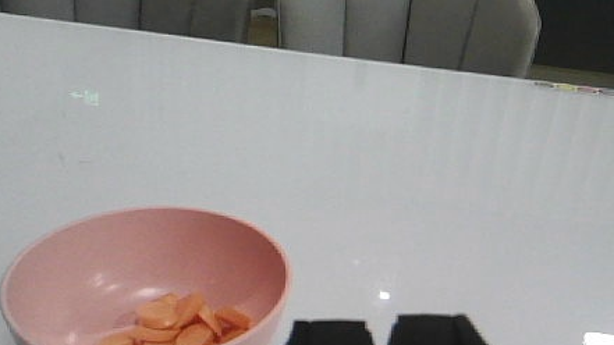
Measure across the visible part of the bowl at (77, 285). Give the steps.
Physical size ≈ 12.3 cm
Edge pixels: (2, 311), (281, 311)
Apparent size = 281 - 2 = 279 px
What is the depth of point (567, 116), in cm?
79.1
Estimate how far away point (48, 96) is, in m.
0.68
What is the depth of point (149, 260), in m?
0.40
